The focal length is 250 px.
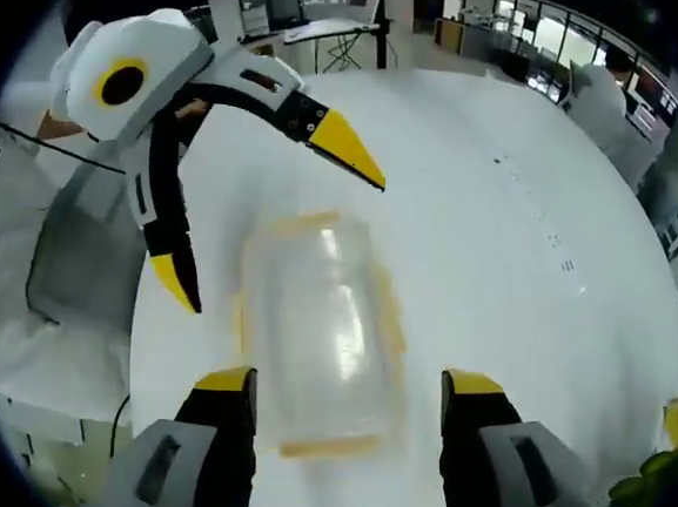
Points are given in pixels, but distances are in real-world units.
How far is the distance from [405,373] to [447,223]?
0.182 meters

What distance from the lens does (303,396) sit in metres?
0.198

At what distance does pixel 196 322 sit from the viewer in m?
0.242

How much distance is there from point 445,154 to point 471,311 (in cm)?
25.8

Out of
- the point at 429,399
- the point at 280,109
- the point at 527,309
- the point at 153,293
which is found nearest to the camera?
the point at 280,109

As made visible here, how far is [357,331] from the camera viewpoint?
0.746 ft

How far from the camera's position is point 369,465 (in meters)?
0.159

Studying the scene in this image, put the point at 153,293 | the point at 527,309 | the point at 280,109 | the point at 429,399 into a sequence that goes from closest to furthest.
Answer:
the point at 280,109 → the point at 429,399 → the point at 527,309 → the point at 153,293

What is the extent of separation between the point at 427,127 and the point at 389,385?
42.2cm

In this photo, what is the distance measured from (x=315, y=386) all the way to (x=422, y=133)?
0.418 m

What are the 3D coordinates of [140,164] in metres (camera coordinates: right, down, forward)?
(-0.113, -0.052, 0.102)

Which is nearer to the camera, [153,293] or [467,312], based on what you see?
[467,312]

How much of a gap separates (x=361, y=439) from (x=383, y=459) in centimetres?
2.9

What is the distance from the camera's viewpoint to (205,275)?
273 mm

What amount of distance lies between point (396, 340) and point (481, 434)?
16.6 centimetres

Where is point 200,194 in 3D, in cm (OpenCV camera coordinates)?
(-22.5, -9.8, 35.3)

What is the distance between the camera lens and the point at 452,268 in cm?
25.2

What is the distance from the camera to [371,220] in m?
0.293

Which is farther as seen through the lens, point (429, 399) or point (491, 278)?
point (491, 278)

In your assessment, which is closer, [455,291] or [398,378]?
[398,378]

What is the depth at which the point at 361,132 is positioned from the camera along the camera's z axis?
0.395 metres

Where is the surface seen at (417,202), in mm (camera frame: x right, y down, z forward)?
(100, -66, 302)

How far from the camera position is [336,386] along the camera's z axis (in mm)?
201
